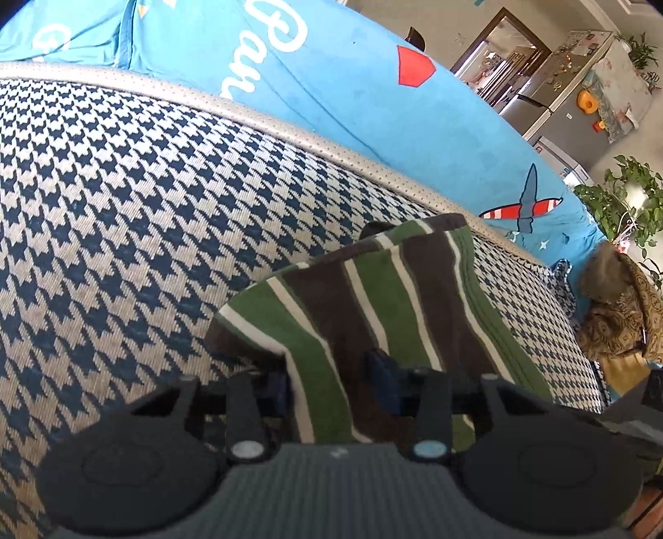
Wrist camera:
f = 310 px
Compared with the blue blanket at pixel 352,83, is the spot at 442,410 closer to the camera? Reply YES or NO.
YES

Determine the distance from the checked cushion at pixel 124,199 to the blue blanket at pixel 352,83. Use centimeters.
Roughly 26.9 centimeters.

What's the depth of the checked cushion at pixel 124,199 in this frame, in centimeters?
Somewhere near 16.1 centimeters.

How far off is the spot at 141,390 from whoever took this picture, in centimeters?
Close to 11.7 centimeters.

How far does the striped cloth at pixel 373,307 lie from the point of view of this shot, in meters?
Estimated at 0.157 meters.

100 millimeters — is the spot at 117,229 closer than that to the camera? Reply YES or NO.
NO

